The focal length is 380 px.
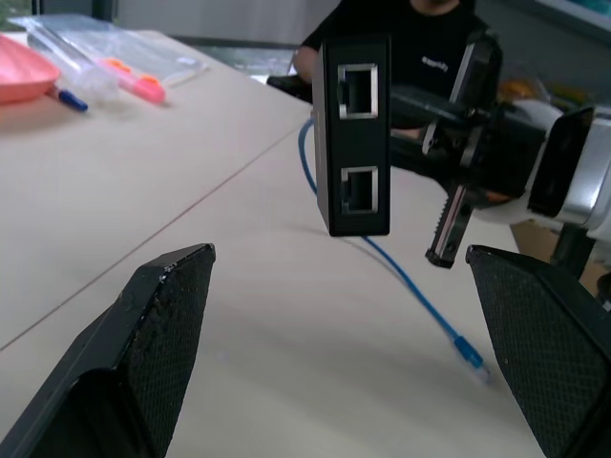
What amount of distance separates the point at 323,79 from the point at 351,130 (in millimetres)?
16

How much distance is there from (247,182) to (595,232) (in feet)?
0.982

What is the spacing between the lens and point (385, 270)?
354 mm

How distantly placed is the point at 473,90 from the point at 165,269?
7.07 inches

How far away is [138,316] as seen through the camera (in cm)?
6.3

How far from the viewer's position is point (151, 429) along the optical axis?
0.063 metres

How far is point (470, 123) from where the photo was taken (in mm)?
171

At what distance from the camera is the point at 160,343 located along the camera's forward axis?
6.7 centimetres

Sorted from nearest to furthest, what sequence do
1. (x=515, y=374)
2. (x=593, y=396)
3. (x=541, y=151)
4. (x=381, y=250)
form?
1. (x=593, y=396)
2. (x=515, y=374)
3. (x=541, y=151)
4. (x=381, y=250)

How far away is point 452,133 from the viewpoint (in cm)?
17.6

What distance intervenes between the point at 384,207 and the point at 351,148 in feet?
0.067

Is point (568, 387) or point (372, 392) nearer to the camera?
point (568, 387)

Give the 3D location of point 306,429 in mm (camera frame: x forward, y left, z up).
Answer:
(204, -1, -109)

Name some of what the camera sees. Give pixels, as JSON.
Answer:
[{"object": "cord", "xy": [416, 291]}]

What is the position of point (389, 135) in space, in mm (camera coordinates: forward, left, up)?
(108, -24, 27)

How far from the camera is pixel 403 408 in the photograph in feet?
0.778

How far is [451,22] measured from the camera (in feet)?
2.918

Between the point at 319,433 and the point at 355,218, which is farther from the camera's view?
the point at 319,433
